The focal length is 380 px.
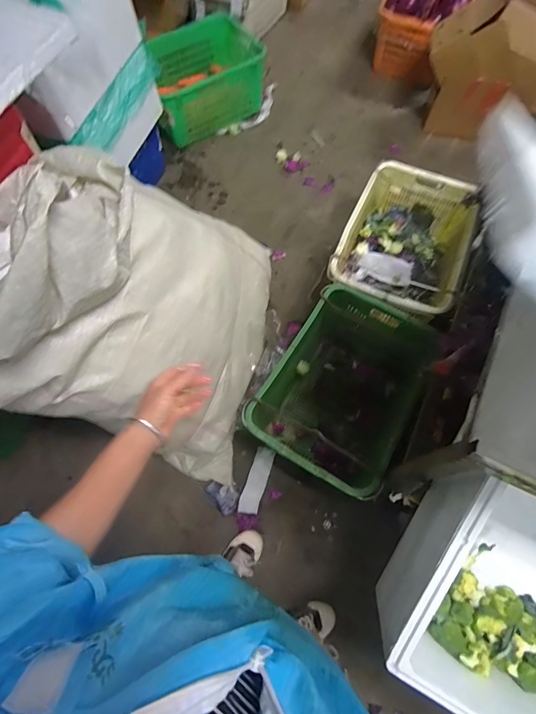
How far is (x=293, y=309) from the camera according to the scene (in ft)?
5.156

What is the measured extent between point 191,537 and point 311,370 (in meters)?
0.708

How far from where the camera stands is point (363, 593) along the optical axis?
1.189 meters

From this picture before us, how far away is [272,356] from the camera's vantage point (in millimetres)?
1337

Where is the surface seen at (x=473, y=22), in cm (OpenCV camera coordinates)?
(81.2, -132.1, 149.4)

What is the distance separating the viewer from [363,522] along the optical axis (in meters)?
1.247

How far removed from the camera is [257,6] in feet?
6.405

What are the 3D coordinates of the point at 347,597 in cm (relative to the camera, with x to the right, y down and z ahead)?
(25.2, 76.2, 119.7)

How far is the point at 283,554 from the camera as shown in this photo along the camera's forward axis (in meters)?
1.214

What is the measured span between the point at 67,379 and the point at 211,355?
0.387 meters

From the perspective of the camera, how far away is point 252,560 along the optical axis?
1.180 metres

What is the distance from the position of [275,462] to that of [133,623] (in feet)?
3.612

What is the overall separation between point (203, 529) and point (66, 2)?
1563 millimetres

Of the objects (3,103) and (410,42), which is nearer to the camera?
(3,103)

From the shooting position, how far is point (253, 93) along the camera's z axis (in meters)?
1.836

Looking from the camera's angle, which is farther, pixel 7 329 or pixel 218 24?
pixel 218 24

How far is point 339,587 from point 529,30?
217.8cm

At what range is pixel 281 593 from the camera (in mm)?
1189

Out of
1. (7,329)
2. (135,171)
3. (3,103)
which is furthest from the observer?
(135,171)

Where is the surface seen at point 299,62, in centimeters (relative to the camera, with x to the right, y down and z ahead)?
(17.5, -162.5, 208.8)

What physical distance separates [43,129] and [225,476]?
1.163 m

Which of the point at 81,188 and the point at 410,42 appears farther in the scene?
the point at 410,42

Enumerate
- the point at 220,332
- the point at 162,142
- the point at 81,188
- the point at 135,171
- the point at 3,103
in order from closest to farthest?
the point at 3,103 → the point at 81,188 → the point at 220,332 → the point at 135,171 → the point at 162,142
